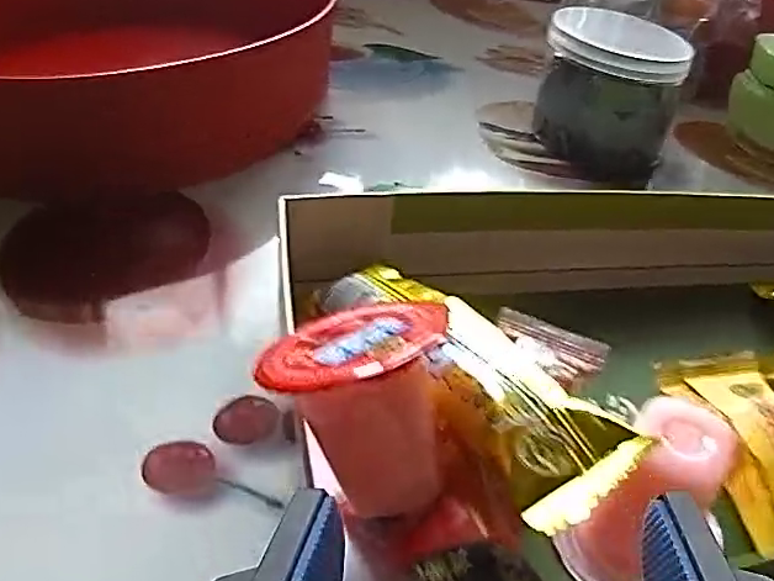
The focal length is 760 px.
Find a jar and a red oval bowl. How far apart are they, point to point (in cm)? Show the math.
Jar: at (604, 109), depth: about 34.7 cm
Red oval bowl: at (36, 58), depth: about 35.0 cm
Offset across the image: about 30.9 cm
Depth offset = 35.0 - 34.7 = 0.3 cm
Straight-line distance = sqrt(offset across the image^2 + depth offset^2) = sqrt(30.9^2 + 0.3^2) = 30.9 cm
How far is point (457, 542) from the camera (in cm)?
16.4
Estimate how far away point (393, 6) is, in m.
0.49
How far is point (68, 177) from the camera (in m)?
0.26
